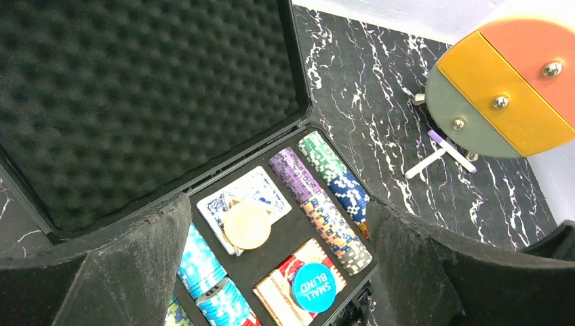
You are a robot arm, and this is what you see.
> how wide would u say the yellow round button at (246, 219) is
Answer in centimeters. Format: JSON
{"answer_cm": 5.0}
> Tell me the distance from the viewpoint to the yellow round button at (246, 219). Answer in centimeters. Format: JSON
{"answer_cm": 30.9}
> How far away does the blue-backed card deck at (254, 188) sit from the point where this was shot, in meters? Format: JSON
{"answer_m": 0.343}
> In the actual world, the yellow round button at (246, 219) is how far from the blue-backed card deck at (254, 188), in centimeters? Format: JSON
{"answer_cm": 4.6}
